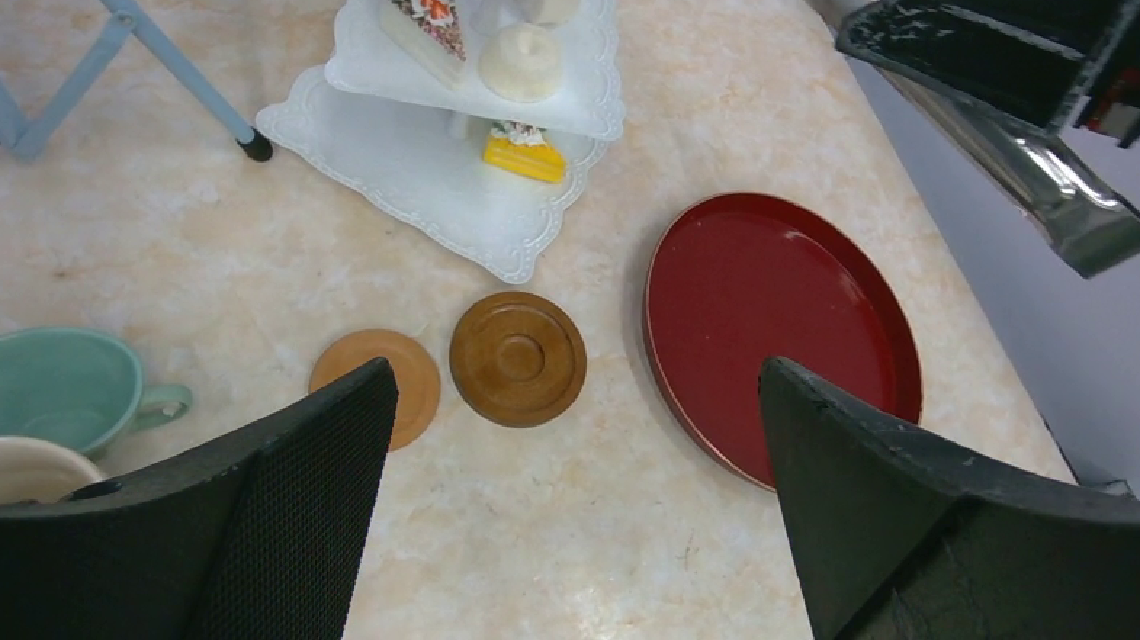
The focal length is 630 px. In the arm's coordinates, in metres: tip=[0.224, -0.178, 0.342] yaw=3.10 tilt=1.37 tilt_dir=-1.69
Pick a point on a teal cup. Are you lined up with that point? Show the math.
Teal cup: at (45, 386)
Spot straight below the gripper: (404, 536)
Gap right in the image ≈ -0.217 m
Gap up in the image ≈ 0.067 m
Image right, in the arm's axes = (cos(yaw), sin(yaw)) = (cos(3.10), sin(3.10)) = (-0.999, 0.042)
Image up, in the arm's axes = (-sin(yaw), cos(yaw)) = (-0.042, -0.999)
Move = gap right * image right + gap up * image up = -0.217 * (-0.999, 0.042) + 0.067 * (-0.042, -0.999) = (0.214, -0.076) m
New position = tip + move = (0.224, -0.178) + (0.214, -0.076) = (0.438, -0.254) m
Length of the move = sqrt(0.214^2 + (-0.076)^2) = 0.227 m
Lined up (within 0.02 m)? 0.227 >= 0.02, so no
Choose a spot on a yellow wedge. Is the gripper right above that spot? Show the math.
Yellow wedge: at (524, 156)
Spot straight below the gripper: (404, 536)
Gap right in the image ≈ 0.058 m
Gap up in the image ≈ 0.312 m
Image right, in the arm's axes = (cos(yaw), sin(yaw)) = (cos(3.10), sin(3.10)) = (-0.999, 0.042)
Image up, in the arm's axes = (-sin(yaw), cos(yaw)) = (-0.042, -0.999)
Move = gap right * image right + gap up * image up = 0.058 * (-0.999, 0.042) + 0.312 * (-0.042, -0.999) = (-0.071, -0.309) m
New position = tip + move = (0.224, -0.178) + (-0.071, -0.309) = (0.153, -0.487) m
Length of the move = sqrt((-0.071)^2 + (-0.309)^2) = 0.317 m
Lined up (within 0.02 m)? 0.317 >= 0.02, so no
